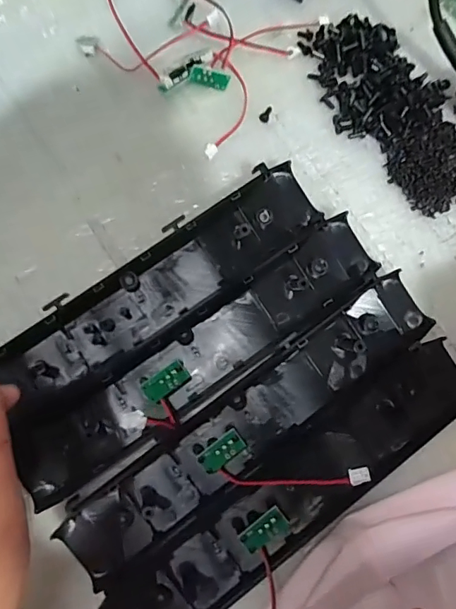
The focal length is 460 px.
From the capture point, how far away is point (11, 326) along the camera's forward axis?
320mm

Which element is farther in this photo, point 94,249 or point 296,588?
point 94,249

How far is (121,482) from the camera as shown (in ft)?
0.98

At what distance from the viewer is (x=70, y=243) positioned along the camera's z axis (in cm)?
33.6

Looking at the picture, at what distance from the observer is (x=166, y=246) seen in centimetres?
33.2

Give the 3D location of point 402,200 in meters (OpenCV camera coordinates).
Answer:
(0.130, -0.077, 0.345)

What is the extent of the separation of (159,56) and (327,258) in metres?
0.21

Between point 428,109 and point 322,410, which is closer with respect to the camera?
point 322,410

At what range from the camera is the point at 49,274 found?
1.086 feet

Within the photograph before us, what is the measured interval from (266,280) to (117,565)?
20.7 cm

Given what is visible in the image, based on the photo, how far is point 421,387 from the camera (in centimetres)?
31.5

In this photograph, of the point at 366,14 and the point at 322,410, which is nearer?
the point at 322,410

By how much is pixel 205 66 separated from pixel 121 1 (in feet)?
0.32

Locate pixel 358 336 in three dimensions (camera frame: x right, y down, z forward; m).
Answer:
(0.091, 0.022, 0.323)

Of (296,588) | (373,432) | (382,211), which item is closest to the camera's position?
(296,588)

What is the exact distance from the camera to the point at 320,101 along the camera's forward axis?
35.6cm

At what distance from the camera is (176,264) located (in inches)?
13.10

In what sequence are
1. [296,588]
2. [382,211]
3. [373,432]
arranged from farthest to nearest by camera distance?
[382,211] > [373,432] > [296,588]

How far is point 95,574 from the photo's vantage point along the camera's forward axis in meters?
0.29

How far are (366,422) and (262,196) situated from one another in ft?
0.57

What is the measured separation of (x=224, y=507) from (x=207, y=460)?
0.04 m

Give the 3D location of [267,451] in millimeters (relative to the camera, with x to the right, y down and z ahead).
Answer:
(27, 98, 310)

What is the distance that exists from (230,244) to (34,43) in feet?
0.75
